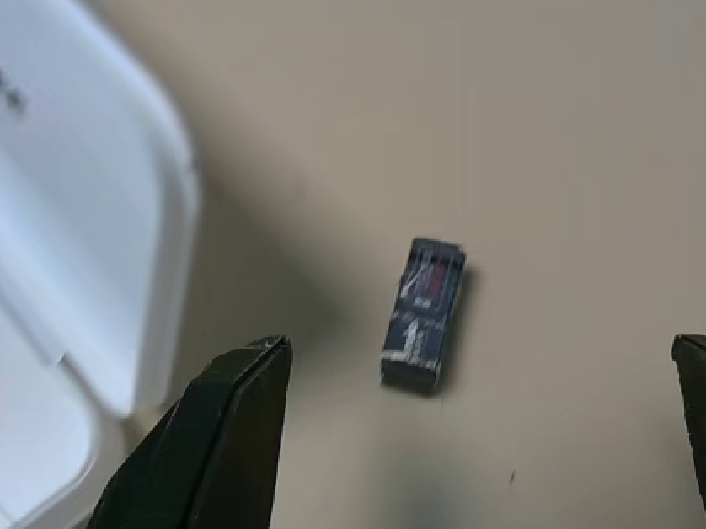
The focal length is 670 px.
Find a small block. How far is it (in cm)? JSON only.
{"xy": [423, 315], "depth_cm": 17.9}
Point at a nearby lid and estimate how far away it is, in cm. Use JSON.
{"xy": [48, 122], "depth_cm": 14.8}
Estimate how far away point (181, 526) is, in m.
0.074
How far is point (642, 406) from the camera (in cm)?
18.5
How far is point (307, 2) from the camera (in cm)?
24.7
